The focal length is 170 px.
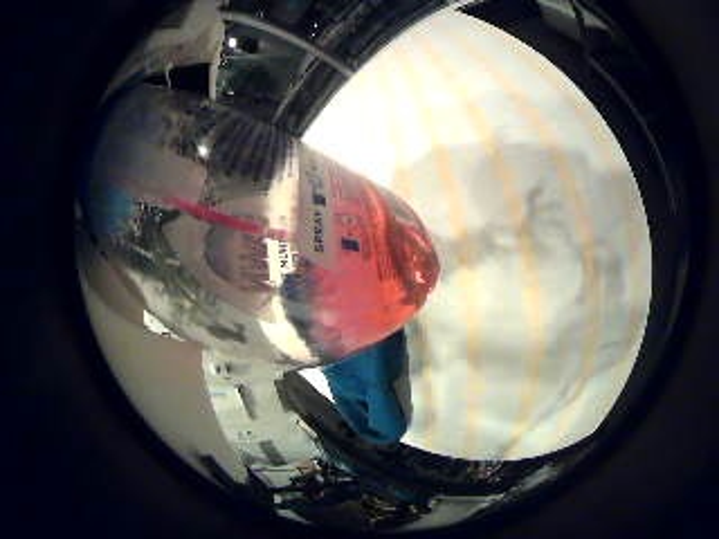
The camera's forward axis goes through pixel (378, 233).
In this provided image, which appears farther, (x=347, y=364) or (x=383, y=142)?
(x=383, y=142)

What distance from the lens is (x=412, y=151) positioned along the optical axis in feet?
0.85

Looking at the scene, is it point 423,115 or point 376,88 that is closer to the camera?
point 423,115

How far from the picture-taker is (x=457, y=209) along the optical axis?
19.5 centimetres

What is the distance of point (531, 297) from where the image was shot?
123mm

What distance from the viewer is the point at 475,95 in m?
0.20

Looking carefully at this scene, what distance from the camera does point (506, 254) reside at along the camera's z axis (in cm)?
14.9

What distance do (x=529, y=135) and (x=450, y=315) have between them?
23.1cm

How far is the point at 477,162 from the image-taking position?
186 millimetres

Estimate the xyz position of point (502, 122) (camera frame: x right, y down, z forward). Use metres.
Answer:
(0.150, -0.128, 0.167)

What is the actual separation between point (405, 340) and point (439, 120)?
0.33 metres

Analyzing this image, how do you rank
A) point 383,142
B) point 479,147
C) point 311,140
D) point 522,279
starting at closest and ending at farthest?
point 522,279 → point 479,147 → point 383,142 → point 311,140

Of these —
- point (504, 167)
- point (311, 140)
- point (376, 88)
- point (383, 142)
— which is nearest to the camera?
point (504, 167)

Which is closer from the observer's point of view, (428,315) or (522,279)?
(522,279)

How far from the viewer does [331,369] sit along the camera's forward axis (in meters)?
0.22

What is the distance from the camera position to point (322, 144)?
0.53 meters

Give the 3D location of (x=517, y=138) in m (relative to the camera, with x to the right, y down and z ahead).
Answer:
(0.158, -0.100, 0.153)

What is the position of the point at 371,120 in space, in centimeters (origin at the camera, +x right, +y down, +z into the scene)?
(-2.8, -23.7, 35.5)

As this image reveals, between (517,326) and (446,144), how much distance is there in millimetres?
240

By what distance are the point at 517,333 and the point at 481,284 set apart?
68 millimetres

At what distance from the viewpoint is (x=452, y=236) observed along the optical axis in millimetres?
193

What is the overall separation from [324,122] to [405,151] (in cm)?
49.0

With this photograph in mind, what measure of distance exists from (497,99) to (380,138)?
0.721 ft
